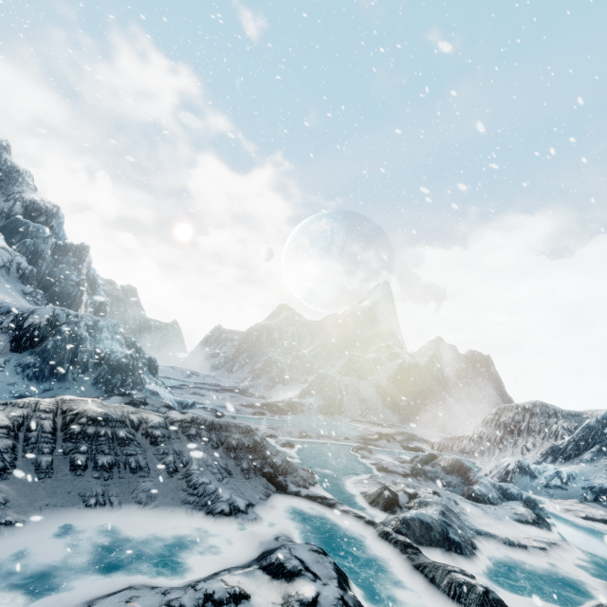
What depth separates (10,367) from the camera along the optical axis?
1575 centimetres

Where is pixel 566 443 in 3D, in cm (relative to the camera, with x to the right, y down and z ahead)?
(1566, 833, 1806)

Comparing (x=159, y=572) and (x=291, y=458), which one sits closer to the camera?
(x=159, y=572)

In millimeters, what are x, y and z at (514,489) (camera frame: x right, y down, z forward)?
(8094, 7148, 11641)

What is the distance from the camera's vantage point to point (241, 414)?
2459 centimetres

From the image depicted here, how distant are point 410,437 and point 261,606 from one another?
87.1 ft

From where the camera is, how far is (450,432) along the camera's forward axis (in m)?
42.3

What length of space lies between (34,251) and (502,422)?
4559cm

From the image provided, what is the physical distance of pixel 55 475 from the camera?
628cm

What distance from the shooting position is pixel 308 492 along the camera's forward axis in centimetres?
869

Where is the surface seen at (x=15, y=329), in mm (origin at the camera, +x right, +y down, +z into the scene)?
(-16183, 1466, 17062)

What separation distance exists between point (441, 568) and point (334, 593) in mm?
2688

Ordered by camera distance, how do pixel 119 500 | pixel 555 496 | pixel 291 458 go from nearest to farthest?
pixel 119 500
pixel 291 458
pixel 555 496

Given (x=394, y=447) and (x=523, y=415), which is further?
(x=523, y=415)

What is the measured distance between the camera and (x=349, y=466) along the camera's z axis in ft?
48.7

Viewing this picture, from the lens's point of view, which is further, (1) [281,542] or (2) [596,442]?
(2) [596,442]

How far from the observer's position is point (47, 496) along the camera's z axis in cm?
579

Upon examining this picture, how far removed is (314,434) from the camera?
1966cm

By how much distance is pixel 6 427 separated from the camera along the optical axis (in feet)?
21.7

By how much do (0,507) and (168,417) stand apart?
4.70 meters

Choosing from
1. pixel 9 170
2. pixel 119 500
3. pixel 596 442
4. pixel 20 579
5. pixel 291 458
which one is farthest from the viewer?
pixel 9 170

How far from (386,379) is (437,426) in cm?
985

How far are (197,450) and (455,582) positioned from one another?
21.7ft
